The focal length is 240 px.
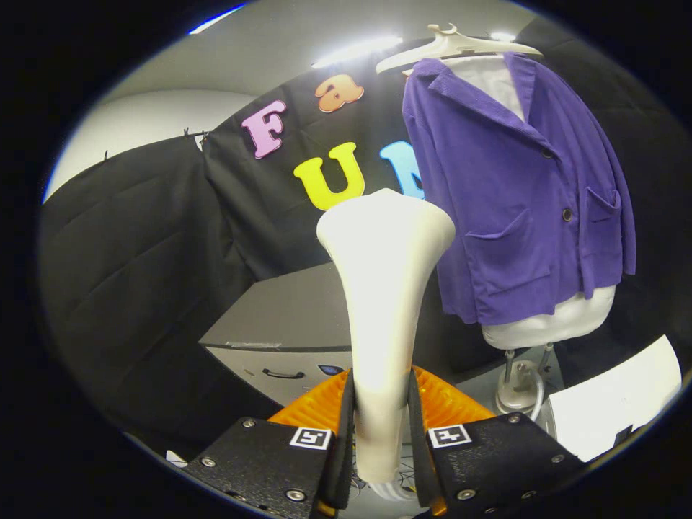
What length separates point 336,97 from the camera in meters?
0.82

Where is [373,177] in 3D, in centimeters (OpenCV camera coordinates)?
(10.6, -39.2, 92.5)

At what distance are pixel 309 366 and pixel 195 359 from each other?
2.901ft

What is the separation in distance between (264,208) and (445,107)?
38.41 inches

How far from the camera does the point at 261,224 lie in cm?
107.6

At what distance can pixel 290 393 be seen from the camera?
44.2cm

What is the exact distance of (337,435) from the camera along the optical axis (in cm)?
6.8

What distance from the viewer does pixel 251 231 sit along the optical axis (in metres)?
1.09

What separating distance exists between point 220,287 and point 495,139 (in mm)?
1196

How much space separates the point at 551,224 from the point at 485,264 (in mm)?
149

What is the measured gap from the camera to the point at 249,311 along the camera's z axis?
51.3 centimetres

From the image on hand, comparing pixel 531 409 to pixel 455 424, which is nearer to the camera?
pixel 455 424

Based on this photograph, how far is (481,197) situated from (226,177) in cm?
115.9

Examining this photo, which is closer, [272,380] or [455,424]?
[455,424]

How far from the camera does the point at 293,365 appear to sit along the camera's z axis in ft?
1.14

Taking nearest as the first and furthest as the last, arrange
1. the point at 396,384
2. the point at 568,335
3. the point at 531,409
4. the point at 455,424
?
1. the point at 455,424
2. the point at 396,384
3. the point at 568,335
4. the point at 531,409

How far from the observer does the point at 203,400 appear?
2.512 feet

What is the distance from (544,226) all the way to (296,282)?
0.54 m

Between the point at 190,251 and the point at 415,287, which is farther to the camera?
the point at 190,251

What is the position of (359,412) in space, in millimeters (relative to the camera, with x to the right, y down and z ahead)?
(4, 102, 110)

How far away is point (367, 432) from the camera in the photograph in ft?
0.34

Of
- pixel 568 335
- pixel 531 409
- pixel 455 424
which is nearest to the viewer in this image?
pixel 455 424

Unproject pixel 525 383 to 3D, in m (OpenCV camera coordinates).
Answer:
(0.720, 0.588, 0.626)
